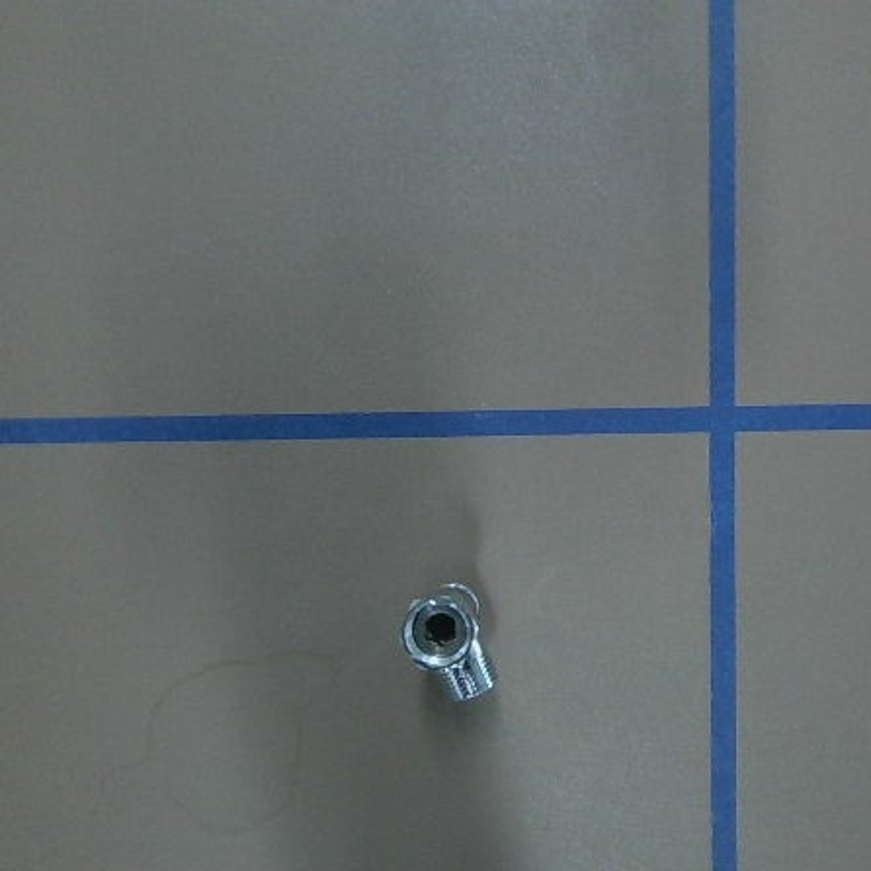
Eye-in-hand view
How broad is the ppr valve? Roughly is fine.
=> 1 inch
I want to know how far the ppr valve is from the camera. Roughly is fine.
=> 13 inches
